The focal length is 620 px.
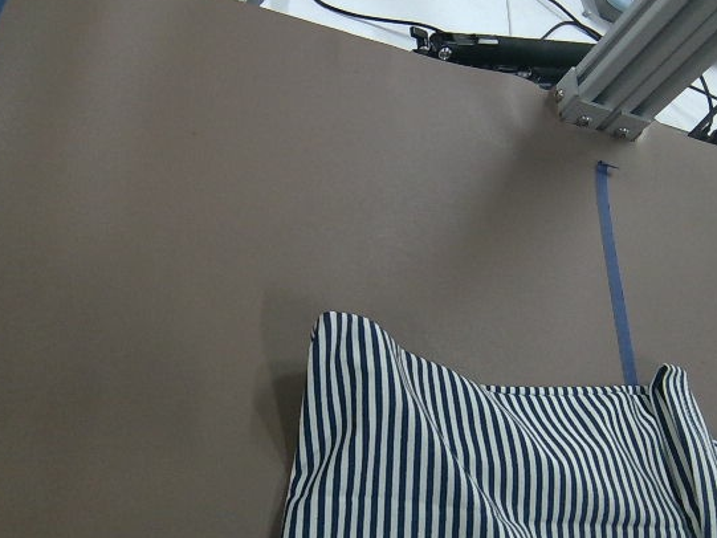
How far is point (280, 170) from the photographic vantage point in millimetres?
362

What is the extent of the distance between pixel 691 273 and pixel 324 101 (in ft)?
0.908

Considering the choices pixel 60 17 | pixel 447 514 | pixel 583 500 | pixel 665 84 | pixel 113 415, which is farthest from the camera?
pixel 665 84

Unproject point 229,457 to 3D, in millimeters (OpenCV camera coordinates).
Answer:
(-59, 87, 280)

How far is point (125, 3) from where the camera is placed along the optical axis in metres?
0.380

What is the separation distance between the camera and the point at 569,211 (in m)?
0.421

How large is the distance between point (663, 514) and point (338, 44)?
1.148 feet

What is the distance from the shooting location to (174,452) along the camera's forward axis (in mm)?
272

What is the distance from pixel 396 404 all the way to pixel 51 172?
0.211 metres

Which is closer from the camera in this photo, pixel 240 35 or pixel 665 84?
pixel 240 35

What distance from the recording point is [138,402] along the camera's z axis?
277 millimetres

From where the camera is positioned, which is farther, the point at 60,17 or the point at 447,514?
the point at 60,17

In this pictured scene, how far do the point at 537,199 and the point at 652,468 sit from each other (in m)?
0.180

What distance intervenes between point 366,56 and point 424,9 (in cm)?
25.7

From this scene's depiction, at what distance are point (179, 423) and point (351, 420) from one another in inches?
3.20

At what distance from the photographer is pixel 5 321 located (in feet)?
0.901

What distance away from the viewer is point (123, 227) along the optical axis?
0.314m

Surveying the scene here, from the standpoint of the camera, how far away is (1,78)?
33.0cm

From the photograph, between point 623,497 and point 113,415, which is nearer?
point 113,415

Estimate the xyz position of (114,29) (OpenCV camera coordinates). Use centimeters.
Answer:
(-14.5, -14.3, 36.9)

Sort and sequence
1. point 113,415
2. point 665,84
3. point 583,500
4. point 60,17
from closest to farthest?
point 113,415
point 583,500
point 60,17
point 665,84

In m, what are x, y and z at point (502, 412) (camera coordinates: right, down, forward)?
(0.078, 0.077, 0.331)

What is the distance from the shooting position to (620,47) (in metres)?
0.406
